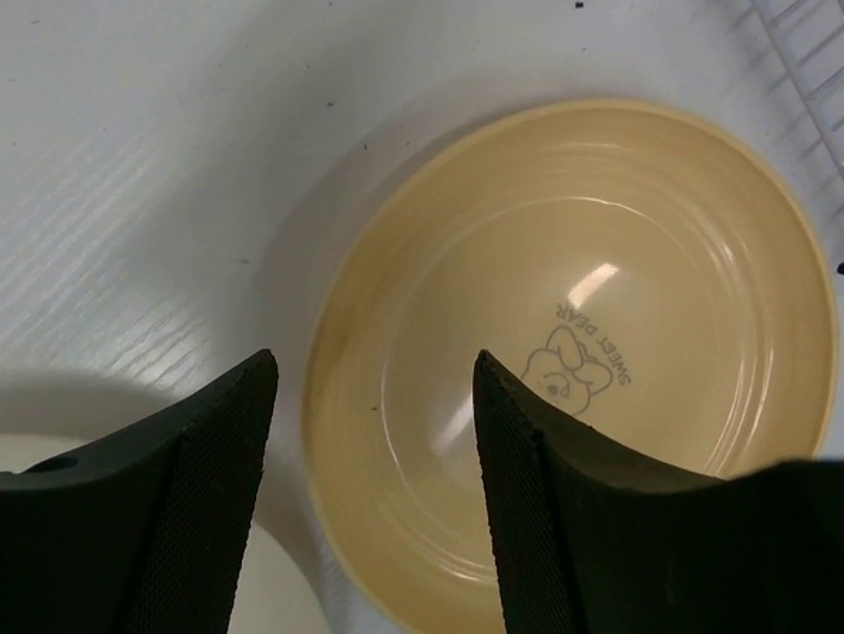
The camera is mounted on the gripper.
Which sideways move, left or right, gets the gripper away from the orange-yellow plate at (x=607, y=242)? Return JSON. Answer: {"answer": "left"}
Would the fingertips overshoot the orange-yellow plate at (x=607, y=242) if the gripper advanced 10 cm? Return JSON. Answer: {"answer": true}
